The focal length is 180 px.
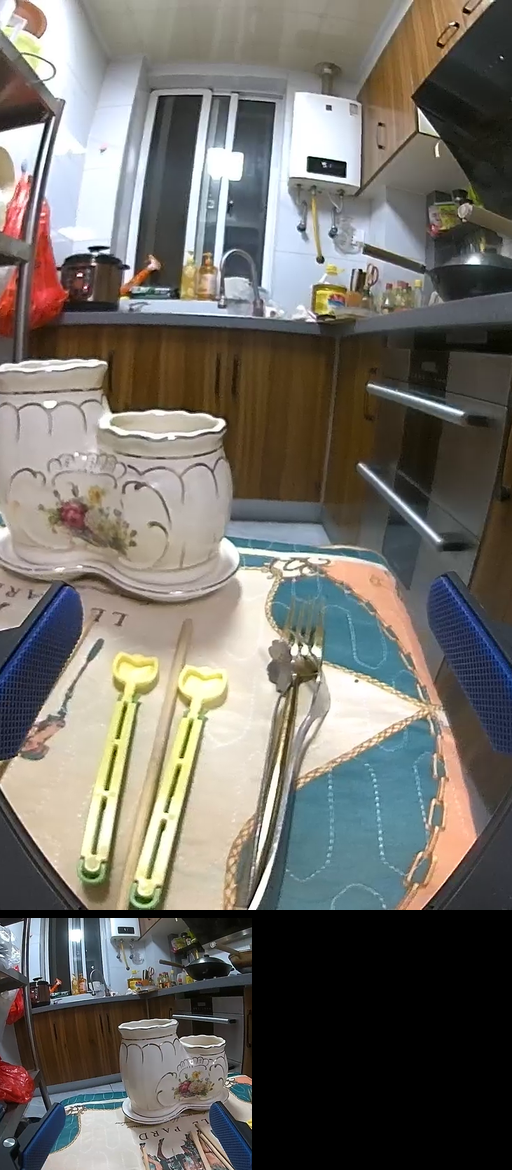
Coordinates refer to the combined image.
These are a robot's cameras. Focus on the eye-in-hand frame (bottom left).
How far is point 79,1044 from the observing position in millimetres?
1515

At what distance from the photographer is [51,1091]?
4.988 ft

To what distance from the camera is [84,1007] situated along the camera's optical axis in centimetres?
147.2

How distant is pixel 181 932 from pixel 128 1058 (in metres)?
1.99

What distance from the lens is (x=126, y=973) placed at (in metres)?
2.05

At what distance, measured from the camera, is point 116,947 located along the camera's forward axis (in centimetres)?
197.2

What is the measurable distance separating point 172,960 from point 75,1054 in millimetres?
1483

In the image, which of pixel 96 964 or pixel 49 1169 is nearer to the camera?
pixel 49 1169

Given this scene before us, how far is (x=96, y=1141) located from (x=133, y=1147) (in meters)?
0.06

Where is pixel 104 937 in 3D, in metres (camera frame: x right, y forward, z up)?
(-0.297, 2.031, 1.392)

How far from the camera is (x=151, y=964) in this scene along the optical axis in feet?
6.44

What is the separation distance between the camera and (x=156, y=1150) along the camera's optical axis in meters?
0.20

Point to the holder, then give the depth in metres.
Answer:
(173, 1074), 0.224 metres

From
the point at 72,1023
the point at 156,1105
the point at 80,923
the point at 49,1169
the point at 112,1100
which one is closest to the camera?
the point at 49,1169

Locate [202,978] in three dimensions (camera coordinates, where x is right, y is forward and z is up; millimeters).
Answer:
(540, 1145, 475)

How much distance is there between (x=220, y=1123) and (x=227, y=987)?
0.76 m

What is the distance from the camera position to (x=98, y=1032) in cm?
154.0

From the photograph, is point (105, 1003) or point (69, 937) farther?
point (69, 937)
